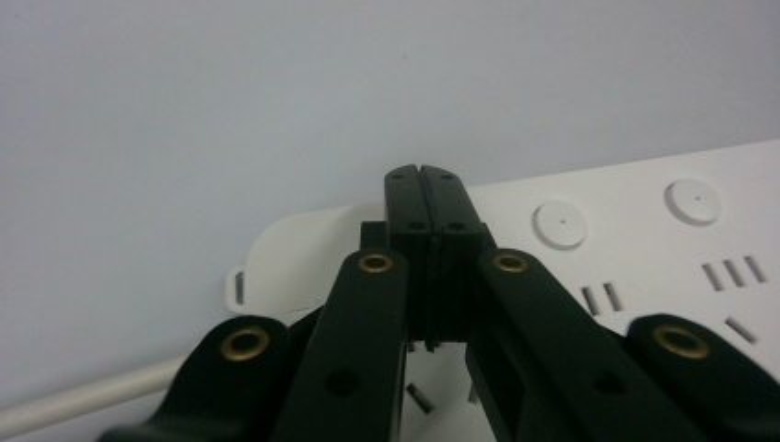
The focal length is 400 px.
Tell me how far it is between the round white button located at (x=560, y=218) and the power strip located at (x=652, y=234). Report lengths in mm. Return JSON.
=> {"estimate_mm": 27}
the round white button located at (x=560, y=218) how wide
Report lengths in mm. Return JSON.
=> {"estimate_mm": 15}
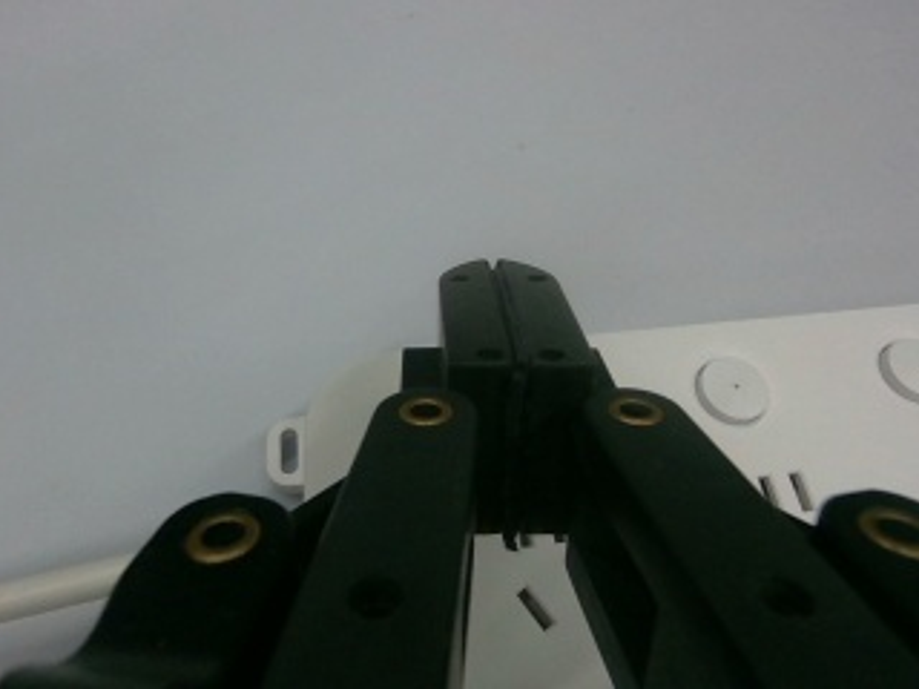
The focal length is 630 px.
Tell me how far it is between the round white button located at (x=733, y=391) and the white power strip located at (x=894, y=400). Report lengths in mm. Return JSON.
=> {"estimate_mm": 36}
